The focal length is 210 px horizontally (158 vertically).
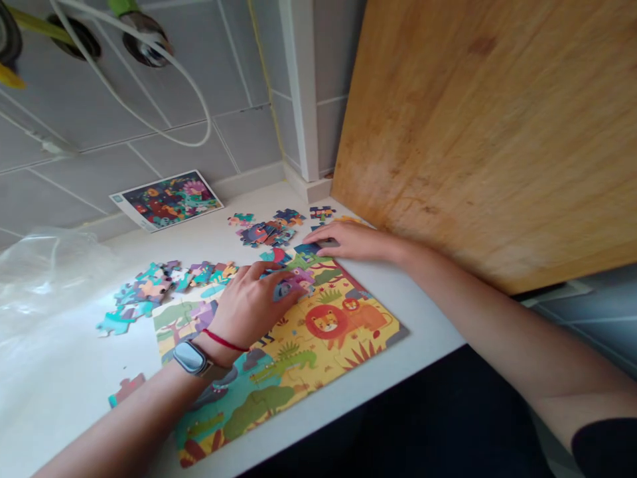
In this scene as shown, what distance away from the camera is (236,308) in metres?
0.240

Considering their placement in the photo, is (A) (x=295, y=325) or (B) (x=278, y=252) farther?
(B) (x=278, y=252)

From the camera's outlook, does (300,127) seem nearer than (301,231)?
Yes

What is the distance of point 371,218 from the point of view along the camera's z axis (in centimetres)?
40.4

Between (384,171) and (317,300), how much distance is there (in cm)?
27.5

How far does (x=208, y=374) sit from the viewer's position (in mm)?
197

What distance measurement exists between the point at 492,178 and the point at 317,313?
295 millimetres

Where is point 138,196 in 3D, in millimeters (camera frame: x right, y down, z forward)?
(-363, -113, 368)

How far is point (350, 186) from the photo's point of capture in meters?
0.402

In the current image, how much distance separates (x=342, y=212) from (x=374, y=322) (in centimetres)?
27.0

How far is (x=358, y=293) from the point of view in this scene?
32.9 cm

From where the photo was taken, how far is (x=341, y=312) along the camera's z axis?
12.25 inches

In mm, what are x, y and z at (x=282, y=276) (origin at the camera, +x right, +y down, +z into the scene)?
(-53, 71, 297)

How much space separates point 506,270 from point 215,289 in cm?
40.0

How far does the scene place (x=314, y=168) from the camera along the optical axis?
401 mm

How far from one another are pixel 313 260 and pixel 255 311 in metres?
0.154

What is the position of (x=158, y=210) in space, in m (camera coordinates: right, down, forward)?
(-0.341, -0.079, 0.397)

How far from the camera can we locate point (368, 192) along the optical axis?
0.370m

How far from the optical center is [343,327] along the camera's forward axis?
0.298 meters

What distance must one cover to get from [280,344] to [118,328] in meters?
0.270
